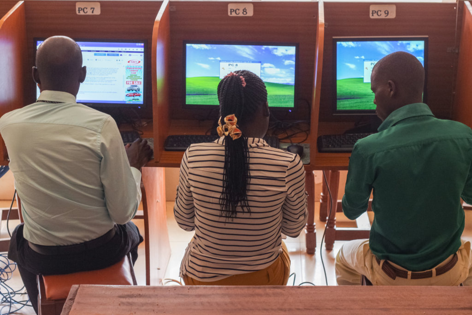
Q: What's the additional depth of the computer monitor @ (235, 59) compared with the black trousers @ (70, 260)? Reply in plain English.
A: 0.76 m.
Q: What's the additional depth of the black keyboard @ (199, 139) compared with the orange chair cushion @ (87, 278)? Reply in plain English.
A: 0.57 m.
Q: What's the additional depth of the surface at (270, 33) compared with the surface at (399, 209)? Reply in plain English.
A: 0.96 m.
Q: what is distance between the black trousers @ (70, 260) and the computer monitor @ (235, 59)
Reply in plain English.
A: About 1.22 m.
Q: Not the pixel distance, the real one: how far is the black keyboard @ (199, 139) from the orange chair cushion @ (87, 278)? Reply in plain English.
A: Estimated: 0.82 m.
